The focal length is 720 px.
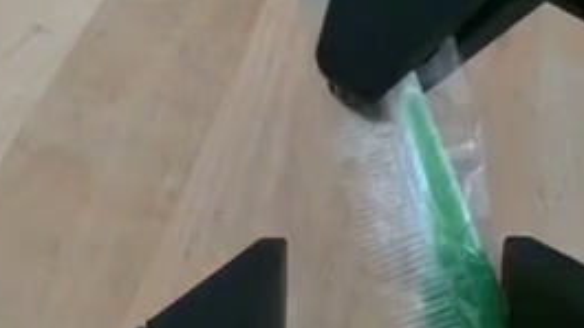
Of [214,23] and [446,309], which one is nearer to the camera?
[446,309]

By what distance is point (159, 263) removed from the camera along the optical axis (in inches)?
7.67

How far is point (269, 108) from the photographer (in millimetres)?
228

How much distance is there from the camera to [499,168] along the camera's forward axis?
0.24 m

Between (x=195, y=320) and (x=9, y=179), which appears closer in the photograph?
(x=195, y=320)

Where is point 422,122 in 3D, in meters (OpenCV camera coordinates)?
(0.019, -0.006, 0.106)

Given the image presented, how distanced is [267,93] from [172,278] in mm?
69

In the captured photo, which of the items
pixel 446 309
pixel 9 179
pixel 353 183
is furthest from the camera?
pixel 353 183

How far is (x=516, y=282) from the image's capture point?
0.10 meters

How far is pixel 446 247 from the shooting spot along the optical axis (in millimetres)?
104

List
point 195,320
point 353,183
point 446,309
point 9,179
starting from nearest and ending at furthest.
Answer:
point 195,320, point 446,309, point 9,179, point 353,183

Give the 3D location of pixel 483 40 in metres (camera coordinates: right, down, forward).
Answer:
(0.031, -0.020, 0.112)

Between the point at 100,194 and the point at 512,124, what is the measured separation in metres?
0.15

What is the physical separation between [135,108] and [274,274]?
13.3 cm

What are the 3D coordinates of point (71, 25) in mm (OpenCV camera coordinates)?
(-67, -43, 221)

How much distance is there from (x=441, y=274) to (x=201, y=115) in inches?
5.10

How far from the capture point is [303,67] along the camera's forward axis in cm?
24.0

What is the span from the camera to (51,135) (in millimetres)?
203

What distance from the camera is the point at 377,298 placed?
209 mm

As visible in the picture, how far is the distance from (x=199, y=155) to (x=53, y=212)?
1.73 inches

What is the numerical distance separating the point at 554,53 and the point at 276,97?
123mm

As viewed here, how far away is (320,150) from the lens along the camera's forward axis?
8.92 inches
